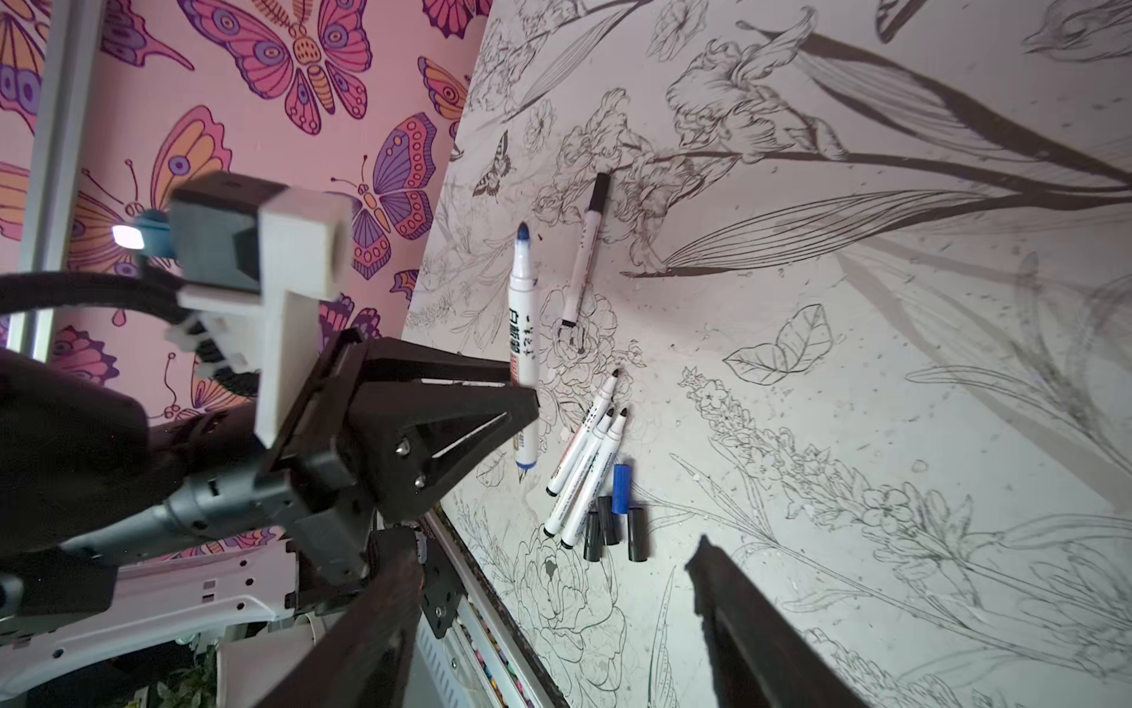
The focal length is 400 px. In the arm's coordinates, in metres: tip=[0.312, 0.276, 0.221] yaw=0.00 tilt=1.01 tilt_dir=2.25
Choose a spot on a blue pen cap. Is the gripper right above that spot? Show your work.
Blue pen cap: at (622, 473)
Going straight down, the gripper lands at: (796, 501)
Gap right in the picture ~ -0.118 m
Gap up in the picture ~ 0.012 m
Picture right, in the arm's axes = (cos(yaw), sin(yaw)) = (cos(0.00), sin(0.00)) = (1.000, 0.000)
Picture up, in the arm's axes = (-sin(yaw), cos(yaw)) = (0.000, 1.000)
Move = gap right * picture right + gap up * picture up = -0.118 * (1.000, 0.000) + 0.012 * (0.000, 1.000) = (-0.118, 0.012) m
New position = tip + move = (0.312, 0.276) + (-0.118, 0.012) = (0.194, 0.288) m
Length of the move = sqrt((-0.118)**2 + 0.012**2) = 0.119 m
Lined up (within 0.02 m)? 0.119 >= 0.02, so no
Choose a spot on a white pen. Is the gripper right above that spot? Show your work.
White pen: at (603, 396)
Going straight down, the gripper lands at: (796, 501)
Gap right in the picture ~ -0.131 m
Gap up in the picture ~ 0.070 m
Picture right, in the arm's axes = (cos(yaw), sin(yaw)) = (cos(0.00), sin(0.00)) = (1.000, 0.000)
Picture up, in the arm's axes = (-sin(yaw), cos(yaw)) = (0.000, 1.000)
Move = gap right * picture right + gap up * picture up = -0.131 * (1.000, 0.000) + 0.070 * (0.000, 1.000) = (-0.131, 0.070) m
New position = tip + move = (0.312, 0.276) + (-0.131, 0.070) = (0.181, 0.346) m
Length of the move = sqrt((-0.131)**2 + 0.070**2) = 0.149 m
Lined up (within 0.02 m)? 0.149 >= 0.02, so no
